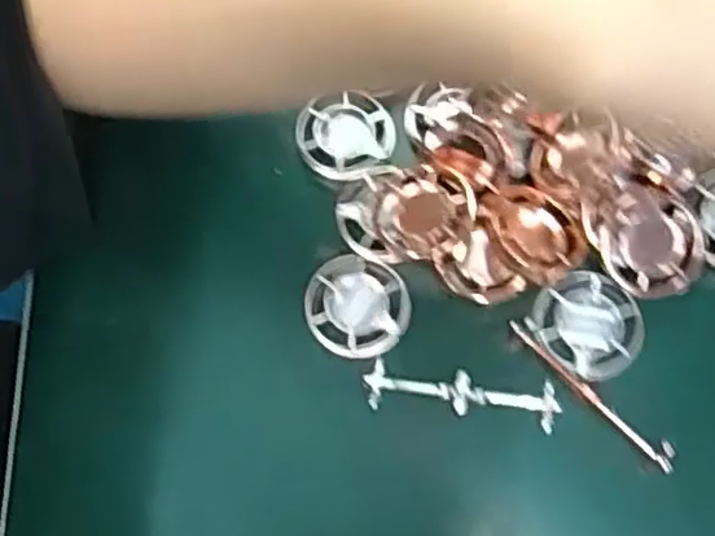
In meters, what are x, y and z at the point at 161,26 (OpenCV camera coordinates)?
(-0.059, -0.073, 0.250)

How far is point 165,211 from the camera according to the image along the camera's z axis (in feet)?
1.122

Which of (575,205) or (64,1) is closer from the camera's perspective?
(64,1)

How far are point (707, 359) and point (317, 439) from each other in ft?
0.509

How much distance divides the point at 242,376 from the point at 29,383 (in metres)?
0.081

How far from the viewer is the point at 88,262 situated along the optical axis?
0.333m

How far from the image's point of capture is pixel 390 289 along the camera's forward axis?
0.319m

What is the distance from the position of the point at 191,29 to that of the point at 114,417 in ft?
0.528

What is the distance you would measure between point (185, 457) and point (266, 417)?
3.5 centimetres

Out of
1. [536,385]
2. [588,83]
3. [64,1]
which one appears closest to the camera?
[588,83]

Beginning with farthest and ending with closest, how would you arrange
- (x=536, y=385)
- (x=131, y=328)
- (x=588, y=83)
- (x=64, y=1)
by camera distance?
(x=131, y=328)
(x=536, y=385)
(x=64, y=1)
(x=588, y=83)

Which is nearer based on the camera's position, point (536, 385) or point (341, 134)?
point (536, 385)

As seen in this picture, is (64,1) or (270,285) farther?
(270,285)

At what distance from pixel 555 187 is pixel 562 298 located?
0.044 m

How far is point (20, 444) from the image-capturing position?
0.319 meters

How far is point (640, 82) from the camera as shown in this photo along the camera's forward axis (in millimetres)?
174

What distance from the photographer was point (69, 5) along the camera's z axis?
0.252 meters

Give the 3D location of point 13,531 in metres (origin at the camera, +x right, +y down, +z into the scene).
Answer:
(-0.127, 0.097, 0.310)

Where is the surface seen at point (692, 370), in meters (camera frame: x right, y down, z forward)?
(0.126, 0.039, 0.304)

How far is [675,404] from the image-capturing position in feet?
0.990

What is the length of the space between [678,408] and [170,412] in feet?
0.646

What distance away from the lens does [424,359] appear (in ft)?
1.022

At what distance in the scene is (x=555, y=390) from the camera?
0.302 m
